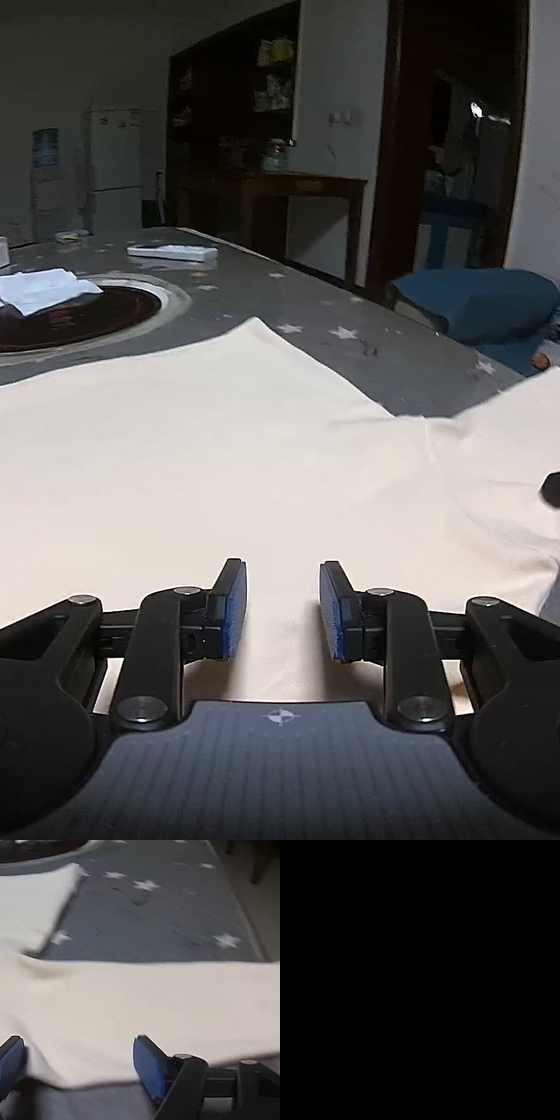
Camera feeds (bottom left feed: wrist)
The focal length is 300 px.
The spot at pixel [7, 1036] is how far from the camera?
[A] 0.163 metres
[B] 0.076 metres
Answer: A
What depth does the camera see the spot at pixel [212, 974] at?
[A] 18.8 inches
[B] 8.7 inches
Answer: B
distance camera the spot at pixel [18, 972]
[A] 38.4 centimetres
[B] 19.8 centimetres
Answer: B
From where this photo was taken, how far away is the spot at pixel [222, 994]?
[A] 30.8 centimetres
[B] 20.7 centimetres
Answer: B
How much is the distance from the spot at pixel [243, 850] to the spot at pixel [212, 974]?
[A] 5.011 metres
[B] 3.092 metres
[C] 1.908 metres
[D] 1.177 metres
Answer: B
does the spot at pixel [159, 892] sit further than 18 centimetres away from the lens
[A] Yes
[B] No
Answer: A
